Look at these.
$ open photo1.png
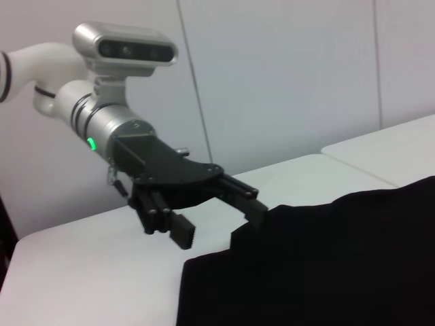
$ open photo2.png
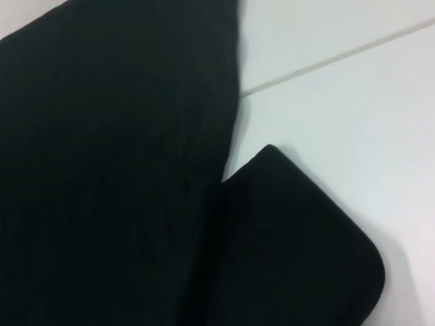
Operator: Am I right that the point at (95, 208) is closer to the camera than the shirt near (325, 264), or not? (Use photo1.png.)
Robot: No
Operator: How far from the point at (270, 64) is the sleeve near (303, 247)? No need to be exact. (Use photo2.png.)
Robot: Looks like 162 millimeters.
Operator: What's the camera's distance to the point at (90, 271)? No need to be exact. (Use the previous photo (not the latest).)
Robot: Looks like 565 millimeters.
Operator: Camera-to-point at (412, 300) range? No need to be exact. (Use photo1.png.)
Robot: About 399 millimeters from the camera.
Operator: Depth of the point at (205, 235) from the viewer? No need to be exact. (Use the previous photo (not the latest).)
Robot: The depth is 599 millimeters.
